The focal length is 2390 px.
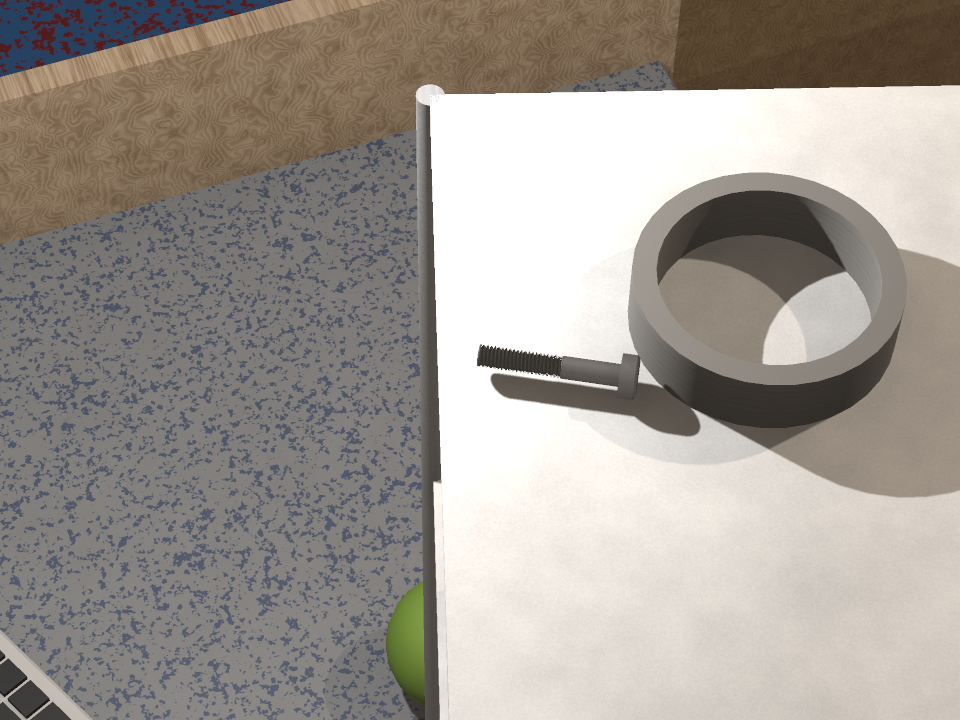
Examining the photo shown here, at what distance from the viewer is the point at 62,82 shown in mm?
1422

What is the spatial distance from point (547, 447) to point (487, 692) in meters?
0.094

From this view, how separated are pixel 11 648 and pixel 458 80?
0.480 meters

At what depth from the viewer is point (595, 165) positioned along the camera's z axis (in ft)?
2.839

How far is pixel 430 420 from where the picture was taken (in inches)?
41.00

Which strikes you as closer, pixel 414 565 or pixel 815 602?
pixel 815 602

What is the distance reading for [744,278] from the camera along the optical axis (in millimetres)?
834

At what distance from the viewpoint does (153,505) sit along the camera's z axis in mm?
1388

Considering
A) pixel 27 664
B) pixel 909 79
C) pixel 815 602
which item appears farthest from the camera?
pixel 909 79

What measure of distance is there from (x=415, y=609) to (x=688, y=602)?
0.527 meters

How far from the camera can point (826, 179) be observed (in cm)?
86.3

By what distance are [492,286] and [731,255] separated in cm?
8.6

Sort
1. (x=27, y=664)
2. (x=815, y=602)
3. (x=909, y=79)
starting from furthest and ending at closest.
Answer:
(x=909, y=79), (x=27, y=664), (x=815, y=602)

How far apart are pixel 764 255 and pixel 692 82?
1.511 m

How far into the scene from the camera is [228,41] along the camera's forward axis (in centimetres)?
144.4

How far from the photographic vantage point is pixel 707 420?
2.615ft

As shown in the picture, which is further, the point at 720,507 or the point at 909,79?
the point at 909,79

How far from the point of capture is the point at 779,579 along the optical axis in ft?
2.492

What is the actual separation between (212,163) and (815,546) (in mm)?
825

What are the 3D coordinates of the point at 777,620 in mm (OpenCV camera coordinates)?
(94, 82, 750)

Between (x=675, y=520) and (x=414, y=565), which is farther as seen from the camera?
(x=414, y=565)

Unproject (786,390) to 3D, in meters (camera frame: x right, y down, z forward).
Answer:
(0.100, 0.010, 0.779)

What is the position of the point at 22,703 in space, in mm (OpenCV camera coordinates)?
(-247, 186, 1289)
